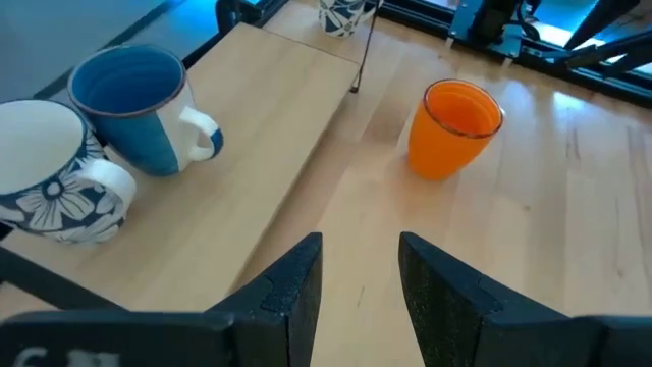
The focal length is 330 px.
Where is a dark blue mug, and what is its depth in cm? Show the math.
Position in the image: (138, 117)
Opposite edges: (101, 135), (190, 84)
Size in pixels = sqrt((190 - 101)^2 + (135 - 84)^2) = 103 px
Physical size ≈ 8.1 cm
Depth = focal length * physical size / size in pixels = 330 * 8.1 / 103 = 26.0 cm
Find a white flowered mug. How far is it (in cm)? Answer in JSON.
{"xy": [46, 168], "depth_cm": 22.2}
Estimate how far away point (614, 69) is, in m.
0.57
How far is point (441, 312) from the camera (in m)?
0.07
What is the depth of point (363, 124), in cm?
47.0
